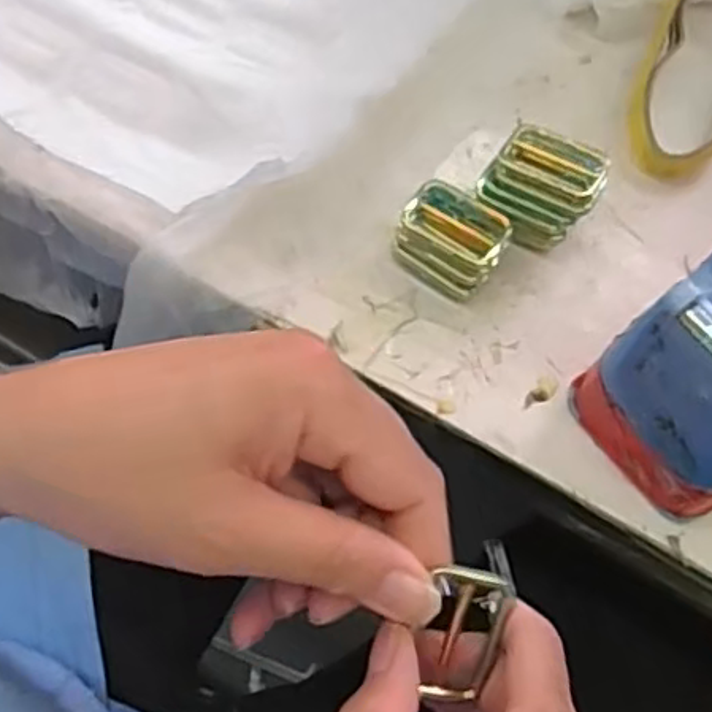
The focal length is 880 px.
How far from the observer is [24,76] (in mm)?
428

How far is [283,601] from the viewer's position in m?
0.29

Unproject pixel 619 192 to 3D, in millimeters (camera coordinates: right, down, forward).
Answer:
(123, -76, 411)

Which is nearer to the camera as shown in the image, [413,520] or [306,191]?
[413,520]

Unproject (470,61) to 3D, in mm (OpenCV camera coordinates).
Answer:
(56, -143, 430)

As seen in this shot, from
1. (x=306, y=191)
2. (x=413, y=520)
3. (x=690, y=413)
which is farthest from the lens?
(x=306, y=191)

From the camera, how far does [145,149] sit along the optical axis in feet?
1.34

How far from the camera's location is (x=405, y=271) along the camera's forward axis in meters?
0.40

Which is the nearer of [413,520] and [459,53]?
[413,520]

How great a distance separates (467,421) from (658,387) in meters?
0.09

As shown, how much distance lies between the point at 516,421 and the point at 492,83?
0.17m

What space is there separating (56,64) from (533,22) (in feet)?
0.77

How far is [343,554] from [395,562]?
0.02 metres

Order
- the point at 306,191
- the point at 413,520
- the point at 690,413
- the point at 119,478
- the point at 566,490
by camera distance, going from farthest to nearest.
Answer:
the point at 306,191 > the point at 566,490 > the point at 690,413 > the point at 413,520 > the point at 119,478

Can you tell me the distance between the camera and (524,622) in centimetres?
26.5

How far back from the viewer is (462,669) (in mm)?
279

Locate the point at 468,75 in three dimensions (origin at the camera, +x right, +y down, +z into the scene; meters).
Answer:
(0.055, -0.136, 0.428)

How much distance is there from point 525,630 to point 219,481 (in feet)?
0.34

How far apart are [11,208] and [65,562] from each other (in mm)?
175

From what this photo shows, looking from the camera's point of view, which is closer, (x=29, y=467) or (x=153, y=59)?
(x=29, y=467)

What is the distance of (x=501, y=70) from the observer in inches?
17.07

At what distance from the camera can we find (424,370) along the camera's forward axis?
379 mm

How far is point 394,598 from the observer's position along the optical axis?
26.0cm
